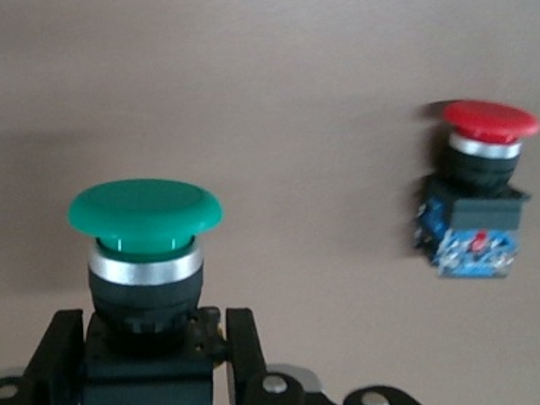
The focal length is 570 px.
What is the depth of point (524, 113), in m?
0.243
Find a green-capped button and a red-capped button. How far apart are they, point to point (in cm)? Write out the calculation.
Green-capped button: pixel (143, 218), depth ≈ 13.3 cm
Red-capped button: pixel (483, 122), depth ≈ 23.5 cm
Difference in the image plane ≈ 13.6 cm
Depth difference = 23.5 - 13.3 = 10.2 cm
Total distance = √(difference in the image plane² + depth difference²) = √(13.6² + 10.2²) = 17.0 cm
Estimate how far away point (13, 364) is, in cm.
28.3
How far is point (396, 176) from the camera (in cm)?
26.9
